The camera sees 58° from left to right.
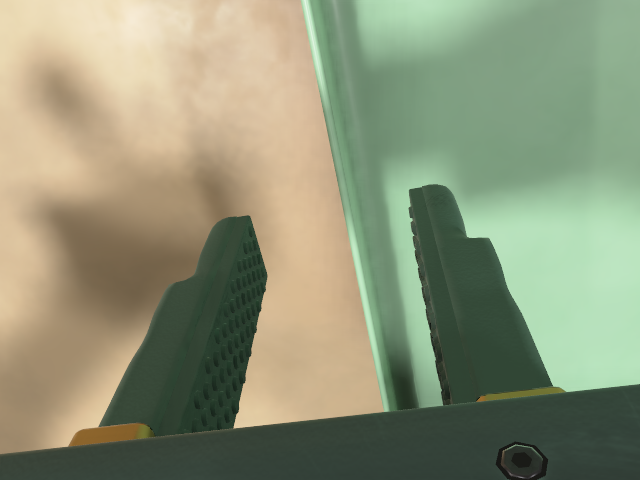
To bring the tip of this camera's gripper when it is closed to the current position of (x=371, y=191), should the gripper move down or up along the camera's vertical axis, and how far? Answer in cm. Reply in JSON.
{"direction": "up", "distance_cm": 2.0}

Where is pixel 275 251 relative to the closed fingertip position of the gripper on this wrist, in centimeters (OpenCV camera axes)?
(-3.5, 0.9, 24.4)

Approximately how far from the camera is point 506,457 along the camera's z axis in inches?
2.23

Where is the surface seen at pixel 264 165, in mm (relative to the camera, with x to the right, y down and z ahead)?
(-35, -47, 366)

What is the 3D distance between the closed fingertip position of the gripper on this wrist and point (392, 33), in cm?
11.0

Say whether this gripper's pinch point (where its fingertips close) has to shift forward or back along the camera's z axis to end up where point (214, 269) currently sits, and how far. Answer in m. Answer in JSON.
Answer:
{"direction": "back", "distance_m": 0.025}

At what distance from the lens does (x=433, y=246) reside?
119 mm

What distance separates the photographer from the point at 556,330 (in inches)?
11.48

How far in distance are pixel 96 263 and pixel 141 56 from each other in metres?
0.153

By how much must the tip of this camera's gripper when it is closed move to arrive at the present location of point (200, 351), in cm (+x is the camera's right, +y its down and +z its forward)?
(-2.5, 2.2, -4.9)

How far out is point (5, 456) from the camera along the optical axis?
71 mm

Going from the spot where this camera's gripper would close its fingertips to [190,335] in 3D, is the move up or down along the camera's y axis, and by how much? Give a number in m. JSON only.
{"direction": "down", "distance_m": 0.019}

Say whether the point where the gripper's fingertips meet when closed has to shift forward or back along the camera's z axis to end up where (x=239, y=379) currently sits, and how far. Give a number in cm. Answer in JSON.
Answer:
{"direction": "back", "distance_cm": 3.2}

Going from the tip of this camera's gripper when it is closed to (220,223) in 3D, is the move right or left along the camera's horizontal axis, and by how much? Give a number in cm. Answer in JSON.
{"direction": "left", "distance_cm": 2.9}

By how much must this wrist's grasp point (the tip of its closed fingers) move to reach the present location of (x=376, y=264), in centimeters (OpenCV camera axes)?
(2.3, 1.3, 12.3)

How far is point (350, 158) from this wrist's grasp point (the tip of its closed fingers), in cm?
10.0

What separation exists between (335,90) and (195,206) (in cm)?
18.4

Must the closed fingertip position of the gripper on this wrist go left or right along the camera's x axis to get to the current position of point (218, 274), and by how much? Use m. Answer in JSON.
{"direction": "left", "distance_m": 0.026}

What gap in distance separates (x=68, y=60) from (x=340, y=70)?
193mm

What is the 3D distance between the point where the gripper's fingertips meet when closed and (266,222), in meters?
0.237
